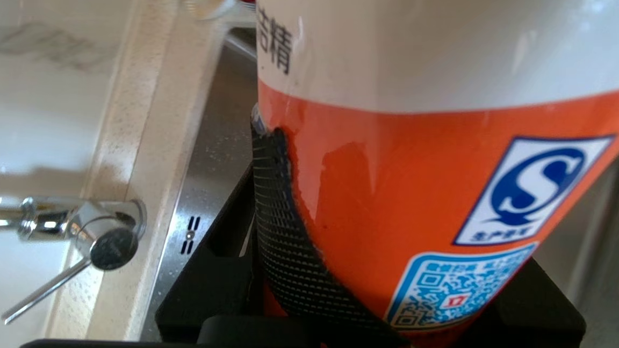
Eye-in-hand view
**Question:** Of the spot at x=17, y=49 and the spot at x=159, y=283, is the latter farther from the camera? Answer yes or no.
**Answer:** Yes

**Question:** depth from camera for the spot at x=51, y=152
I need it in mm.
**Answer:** 383 mm

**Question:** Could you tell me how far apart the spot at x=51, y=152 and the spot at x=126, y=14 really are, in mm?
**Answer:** 178 mm

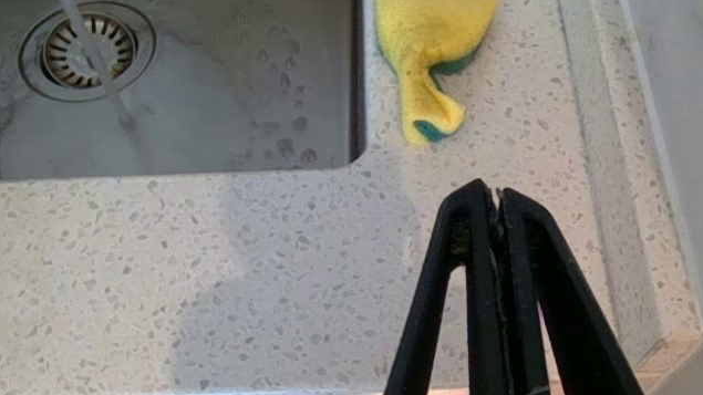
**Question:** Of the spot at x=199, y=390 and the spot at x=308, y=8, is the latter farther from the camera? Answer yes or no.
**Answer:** Yes

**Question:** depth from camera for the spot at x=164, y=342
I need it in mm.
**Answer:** 304 mm

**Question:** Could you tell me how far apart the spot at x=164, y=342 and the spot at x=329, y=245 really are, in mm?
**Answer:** 80 mm

